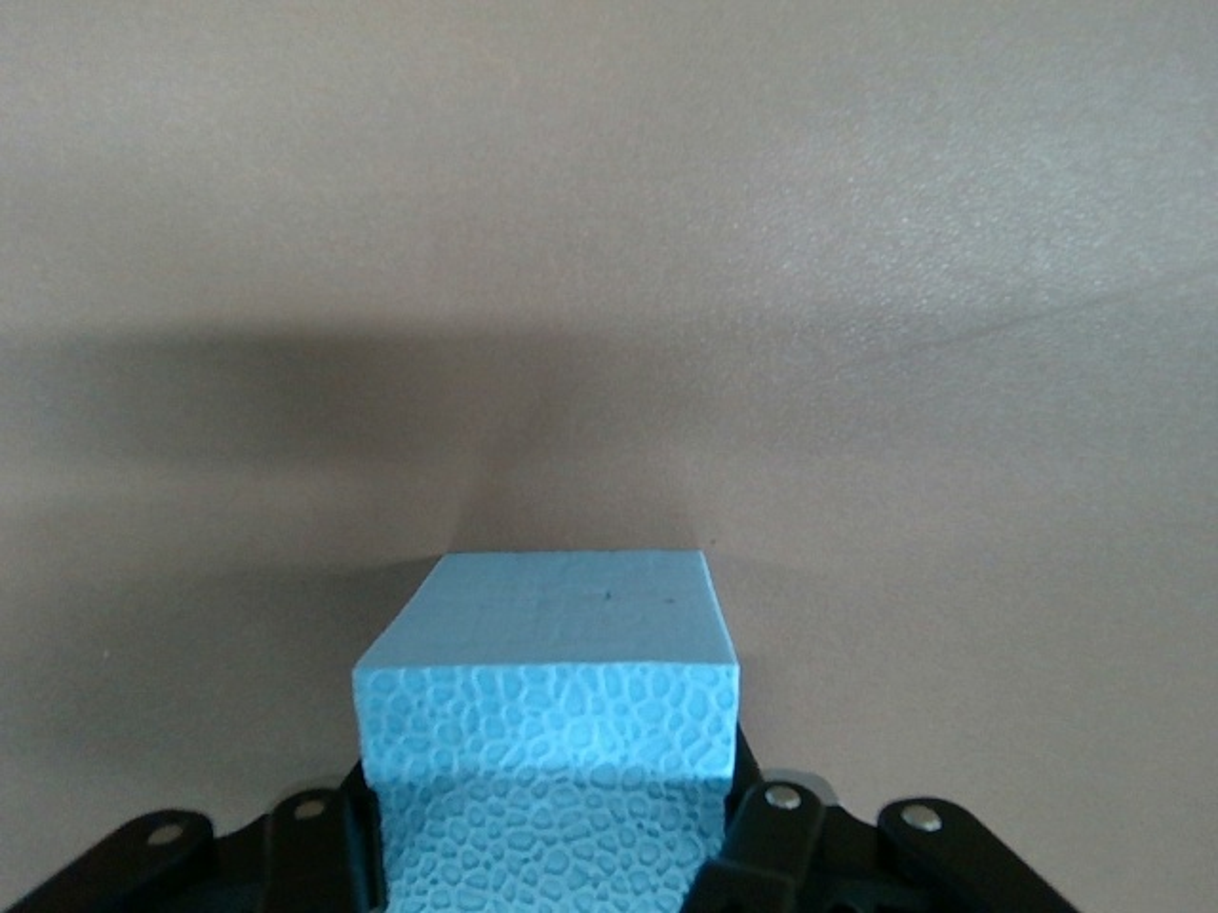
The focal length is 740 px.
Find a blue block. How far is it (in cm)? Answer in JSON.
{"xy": [547, 702], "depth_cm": 11.0}
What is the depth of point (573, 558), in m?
0.162
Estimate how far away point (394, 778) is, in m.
0.113
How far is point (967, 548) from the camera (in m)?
0.165
